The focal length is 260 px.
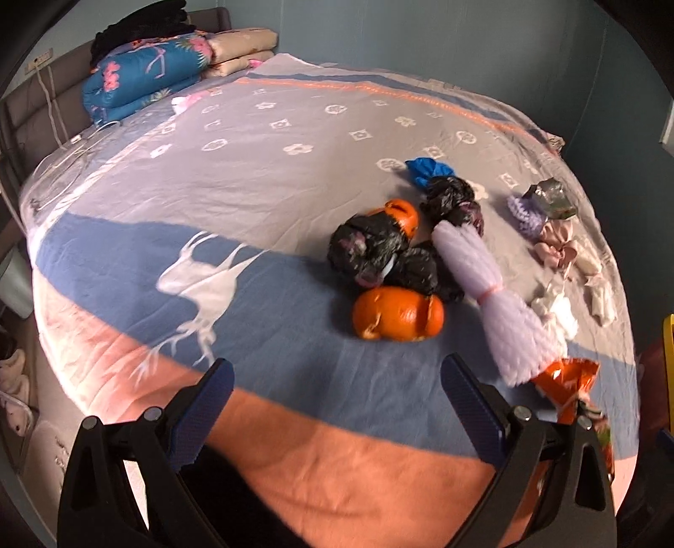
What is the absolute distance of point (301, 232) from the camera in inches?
10.07

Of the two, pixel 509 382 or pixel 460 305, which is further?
pixel 460 305

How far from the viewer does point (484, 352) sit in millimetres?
184

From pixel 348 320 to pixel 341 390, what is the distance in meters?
0.06

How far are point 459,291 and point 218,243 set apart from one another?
0.741 feet

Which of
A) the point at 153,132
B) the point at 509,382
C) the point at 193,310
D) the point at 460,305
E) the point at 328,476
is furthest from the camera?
the point at 153,132

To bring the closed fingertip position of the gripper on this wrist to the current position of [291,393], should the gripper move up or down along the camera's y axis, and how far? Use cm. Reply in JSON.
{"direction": "down", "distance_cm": 3.4}

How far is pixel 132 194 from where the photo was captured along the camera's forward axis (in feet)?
0.97

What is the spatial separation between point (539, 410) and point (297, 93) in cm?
76.4

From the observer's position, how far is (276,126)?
0.42 metres

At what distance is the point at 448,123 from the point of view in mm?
459

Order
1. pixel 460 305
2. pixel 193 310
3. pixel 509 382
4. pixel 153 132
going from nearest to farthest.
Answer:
pixel 509 382
pixel 193 310
pixel 460 305
pixel 153 132

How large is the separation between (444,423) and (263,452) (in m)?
0.12

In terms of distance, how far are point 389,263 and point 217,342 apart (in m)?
0.14

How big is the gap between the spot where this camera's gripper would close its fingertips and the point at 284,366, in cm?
5.3

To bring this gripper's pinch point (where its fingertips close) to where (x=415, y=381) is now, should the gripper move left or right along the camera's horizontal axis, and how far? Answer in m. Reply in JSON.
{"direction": "right", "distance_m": 0.056}

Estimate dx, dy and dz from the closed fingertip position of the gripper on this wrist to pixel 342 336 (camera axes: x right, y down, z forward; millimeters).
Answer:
(5, 2, 58)

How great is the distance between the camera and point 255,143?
37.6cm

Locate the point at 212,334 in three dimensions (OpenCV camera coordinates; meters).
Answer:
(-0.090, 0.035, 0.171)

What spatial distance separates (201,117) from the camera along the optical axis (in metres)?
0.46

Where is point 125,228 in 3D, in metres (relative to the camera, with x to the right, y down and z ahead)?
(-0.271, -0.074, 0.243)

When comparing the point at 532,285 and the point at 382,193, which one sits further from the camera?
the point at 382,193

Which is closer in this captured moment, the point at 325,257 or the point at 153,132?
the point at 325,257

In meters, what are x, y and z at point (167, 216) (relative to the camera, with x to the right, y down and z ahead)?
(-0.203, -0.083, 0.254)

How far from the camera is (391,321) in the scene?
0.17 metres

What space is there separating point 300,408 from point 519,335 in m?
0.16

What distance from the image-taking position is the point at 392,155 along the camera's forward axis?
373 millimetres
